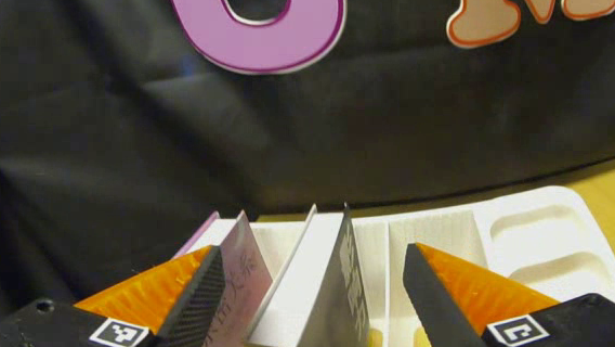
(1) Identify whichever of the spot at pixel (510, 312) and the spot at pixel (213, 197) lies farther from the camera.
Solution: spot at pixel (213, 197)
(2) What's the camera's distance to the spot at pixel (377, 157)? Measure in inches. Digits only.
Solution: 20.1
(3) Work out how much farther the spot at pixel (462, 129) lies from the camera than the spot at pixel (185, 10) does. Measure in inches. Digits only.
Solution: 2.4
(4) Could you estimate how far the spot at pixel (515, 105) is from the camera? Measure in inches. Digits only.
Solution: 16.9
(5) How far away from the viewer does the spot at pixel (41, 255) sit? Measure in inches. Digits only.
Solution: 18.4
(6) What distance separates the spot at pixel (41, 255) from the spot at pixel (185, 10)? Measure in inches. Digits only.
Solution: 21.0
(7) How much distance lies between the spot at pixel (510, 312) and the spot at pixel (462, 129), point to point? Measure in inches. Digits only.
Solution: 16.7
